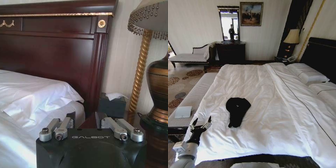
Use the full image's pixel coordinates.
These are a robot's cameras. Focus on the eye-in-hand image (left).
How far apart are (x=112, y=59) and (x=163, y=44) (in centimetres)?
30.7

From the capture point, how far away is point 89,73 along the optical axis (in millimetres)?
886

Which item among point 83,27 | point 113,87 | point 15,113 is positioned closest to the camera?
point 15,113

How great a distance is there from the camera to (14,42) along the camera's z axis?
1066mm

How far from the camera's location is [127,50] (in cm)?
89.4

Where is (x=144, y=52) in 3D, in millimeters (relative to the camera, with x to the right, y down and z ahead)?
(333, -173, 764)

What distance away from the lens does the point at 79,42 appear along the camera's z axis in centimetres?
87.0

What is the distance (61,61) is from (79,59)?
135mm

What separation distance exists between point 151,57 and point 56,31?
0.63 meters

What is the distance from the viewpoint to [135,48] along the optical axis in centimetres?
87.3

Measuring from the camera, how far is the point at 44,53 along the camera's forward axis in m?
0.98

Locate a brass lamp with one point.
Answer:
(167, 87)

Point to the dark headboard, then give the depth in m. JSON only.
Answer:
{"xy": [39, 52], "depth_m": 0.998}

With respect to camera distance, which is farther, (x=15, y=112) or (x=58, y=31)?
(x=58, y=31)

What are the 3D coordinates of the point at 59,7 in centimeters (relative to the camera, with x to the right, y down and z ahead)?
(-15.2, -48.0, 84.8)

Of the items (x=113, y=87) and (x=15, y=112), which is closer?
(x=15, y=112)

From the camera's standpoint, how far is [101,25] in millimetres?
784

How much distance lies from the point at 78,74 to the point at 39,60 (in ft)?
1.08

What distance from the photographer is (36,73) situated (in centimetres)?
104.2
